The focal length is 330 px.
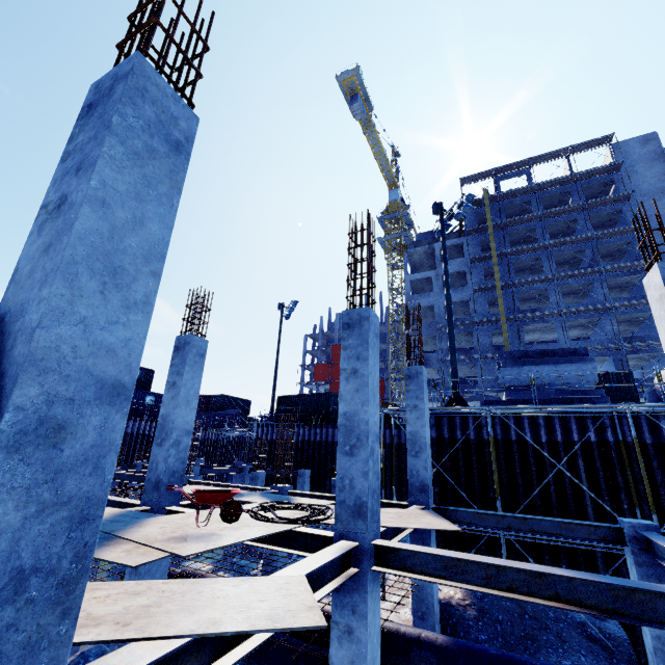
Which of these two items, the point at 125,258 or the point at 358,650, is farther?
the point at 358,650

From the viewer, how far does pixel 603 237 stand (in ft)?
114

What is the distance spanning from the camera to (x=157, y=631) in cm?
254

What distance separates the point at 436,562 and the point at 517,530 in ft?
16.9

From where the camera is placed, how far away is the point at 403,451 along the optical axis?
22.2 m

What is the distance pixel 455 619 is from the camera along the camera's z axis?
31.8 feet

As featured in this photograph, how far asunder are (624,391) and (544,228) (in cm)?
1909

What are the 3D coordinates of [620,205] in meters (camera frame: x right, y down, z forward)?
(30.81, -13.60, 35.53)

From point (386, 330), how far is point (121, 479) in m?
58.2

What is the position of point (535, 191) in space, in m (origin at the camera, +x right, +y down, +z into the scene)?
(24.32, -16.86, 39.81)

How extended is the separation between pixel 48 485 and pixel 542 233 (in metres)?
46.0

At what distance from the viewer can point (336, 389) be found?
68.1m

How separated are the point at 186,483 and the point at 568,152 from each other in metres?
50.4

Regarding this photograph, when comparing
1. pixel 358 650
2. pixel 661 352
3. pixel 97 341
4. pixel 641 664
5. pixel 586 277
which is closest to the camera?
pixel 97 341

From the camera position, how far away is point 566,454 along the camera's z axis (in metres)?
12.1

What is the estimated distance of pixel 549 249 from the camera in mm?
35656

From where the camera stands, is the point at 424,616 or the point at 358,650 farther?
the point at 424,616

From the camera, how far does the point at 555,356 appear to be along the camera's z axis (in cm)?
1675

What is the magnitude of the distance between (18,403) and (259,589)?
2941 millimetres

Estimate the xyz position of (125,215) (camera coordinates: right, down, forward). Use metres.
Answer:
(-1.41, -0.80, 2.27)

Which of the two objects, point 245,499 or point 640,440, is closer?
point 245,499

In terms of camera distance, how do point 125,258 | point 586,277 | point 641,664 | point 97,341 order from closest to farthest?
1. point 97,341
2. point 125,258
3. point 641,664
4. point 586,277

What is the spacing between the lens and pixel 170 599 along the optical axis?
3072 mm
